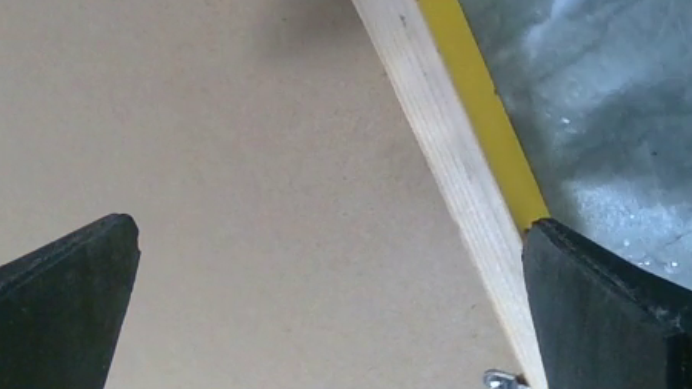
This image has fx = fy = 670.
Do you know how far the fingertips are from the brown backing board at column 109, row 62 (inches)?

4.3 inches

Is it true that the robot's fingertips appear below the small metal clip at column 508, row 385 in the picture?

no

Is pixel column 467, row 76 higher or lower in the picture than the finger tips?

higher

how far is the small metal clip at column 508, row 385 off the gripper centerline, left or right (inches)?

2.0 inches right

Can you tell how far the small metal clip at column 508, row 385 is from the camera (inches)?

7.5 inches

